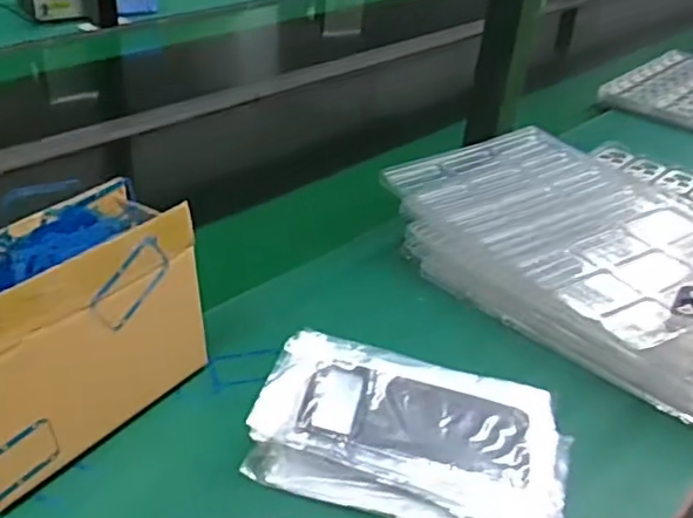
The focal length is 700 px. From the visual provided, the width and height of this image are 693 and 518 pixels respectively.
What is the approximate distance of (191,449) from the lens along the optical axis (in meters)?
0.49

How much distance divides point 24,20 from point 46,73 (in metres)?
0.11

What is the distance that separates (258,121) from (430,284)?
199.6 cm

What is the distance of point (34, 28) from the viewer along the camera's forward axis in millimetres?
1351

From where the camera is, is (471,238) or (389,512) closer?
(389,512)

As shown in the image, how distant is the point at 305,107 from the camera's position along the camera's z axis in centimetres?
250.7

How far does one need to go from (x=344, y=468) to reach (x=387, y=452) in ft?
0.10

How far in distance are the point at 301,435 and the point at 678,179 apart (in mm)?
664

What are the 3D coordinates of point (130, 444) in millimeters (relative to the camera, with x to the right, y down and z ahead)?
(-156, 134, 495)

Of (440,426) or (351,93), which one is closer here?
(440,426)

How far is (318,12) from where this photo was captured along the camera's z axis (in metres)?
1.88

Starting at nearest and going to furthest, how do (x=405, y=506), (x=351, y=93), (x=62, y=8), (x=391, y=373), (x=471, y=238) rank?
(x=405, y=506) < (x=391, y=373) < (x=471, y=238) < (x=62, y=8) < (x=351, y=93)

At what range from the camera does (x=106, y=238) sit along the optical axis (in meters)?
0.44

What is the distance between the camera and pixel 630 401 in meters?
0.58

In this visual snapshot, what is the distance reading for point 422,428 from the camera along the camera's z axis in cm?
48.6

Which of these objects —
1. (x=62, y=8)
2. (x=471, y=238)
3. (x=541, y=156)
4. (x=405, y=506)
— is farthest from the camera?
(x=62, y=8)

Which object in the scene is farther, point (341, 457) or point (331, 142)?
point (331, 142)

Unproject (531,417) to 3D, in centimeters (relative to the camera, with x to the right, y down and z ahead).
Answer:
(13.3, 11.4, 51.3)

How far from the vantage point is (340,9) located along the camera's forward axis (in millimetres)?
1884

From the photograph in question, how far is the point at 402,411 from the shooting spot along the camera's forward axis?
495 millimetres

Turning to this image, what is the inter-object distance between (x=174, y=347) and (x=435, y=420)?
0.664ft

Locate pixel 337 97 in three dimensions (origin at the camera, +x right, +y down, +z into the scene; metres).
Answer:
(-0.034, -0.560, 2.430)

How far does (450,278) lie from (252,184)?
6.847ft
